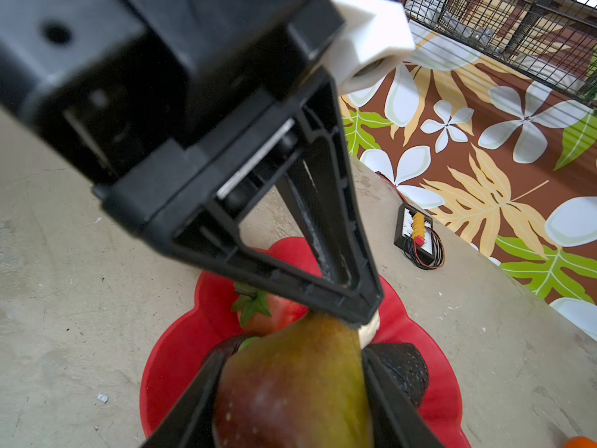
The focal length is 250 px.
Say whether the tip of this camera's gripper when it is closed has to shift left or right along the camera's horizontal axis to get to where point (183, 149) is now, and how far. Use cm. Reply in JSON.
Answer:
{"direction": "left", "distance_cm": 2.0}

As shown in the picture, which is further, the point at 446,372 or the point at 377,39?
the point at 446,372

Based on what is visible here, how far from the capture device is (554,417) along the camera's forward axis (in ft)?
1.063

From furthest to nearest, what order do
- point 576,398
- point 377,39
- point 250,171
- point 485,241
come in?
point 485,241, point 576,398, point 377,39, point 250,171

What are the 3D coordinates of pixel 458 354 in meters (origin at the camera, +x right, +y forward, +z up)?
(0.206, 0.333, -0.157)

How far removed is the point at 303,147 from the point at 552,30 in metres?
0.617

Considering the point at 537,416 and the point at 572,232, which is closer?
the point at 537,416

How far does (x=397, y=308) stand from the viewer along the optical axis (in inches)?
10.90

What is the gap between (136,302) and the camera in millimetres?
221

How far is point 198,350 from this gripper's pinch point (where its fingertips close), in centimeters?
12.3

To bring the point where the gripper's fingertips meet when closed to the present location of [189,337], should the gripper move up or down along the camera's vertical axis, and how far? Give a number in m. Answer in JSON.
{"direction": "down", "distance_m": 0.028}

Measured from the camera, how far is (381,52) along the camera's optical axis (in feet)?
0.348

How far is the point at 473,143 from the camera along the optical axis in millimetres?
543

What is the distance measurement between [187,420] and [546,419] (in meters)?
0.449

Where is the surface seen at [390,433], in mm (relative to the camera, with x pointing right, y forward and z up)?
(23, 65, -50)

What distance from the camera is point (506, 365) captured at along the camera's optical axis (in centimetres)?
35.4

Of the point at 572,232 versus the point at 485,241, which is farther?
the point at 485,241

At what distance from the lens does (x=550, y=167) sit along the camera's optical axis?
0.488m

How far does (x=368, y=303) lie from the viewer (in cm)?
9.3

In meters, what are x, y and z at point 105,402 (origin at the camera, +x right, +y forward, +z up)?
(-0.135, 0.171, -0.117)

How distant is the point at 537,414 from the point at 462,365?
99mm

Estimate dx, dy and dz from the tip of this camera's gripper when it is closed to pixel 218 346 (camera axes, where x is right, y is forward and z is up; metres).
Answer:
(-0.054, 0.087, -0.034)

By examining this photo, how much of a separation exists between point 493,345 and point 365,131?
50.0 centimetres

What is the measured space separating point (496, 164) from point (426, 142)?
0.462 feet

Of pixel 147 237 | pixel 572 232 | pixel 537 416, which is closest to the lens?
pixel 147 237

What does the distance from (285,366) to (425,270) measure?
1.392 feet

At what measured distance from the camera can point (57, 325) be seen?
0.188 m
